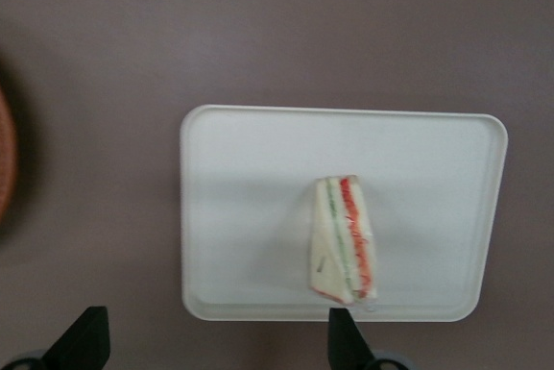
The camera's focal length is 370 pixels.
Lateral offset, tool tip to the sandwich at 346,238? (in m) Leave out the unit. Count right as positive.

0.118

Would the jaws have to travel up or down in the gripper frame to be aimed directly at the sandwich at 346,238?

down

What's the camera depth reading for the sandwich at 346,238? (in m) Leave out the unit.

0.403

